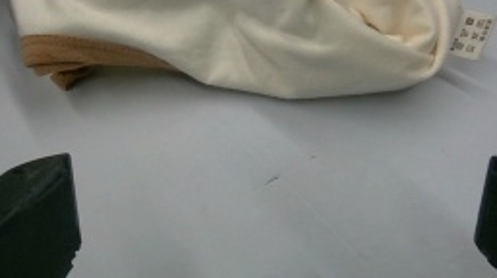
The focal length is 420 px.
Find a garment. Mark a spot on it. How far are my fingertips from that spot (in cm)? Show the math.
Where the fingertips would meet: pixel (274, 168), depth ≈ 11.2 cm
Garment: pixel (236, 8), depth ≈ 17.1 cm
Ahead = object depth - fingertip depth = 17.1 - 11.2 = 5.9 cm
Right of the fingertips ≈ -1.1 cm
Down from the fingertips ≈ -6.2 cm
Total distance = √(ahead² + right² + down²) = √(5.9² + (-1.1)² + (-6.2)²) = 8.6 cm
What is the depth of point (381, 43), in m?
0.154
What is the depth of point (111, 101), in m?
0.198
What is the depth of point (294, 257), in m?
0.144
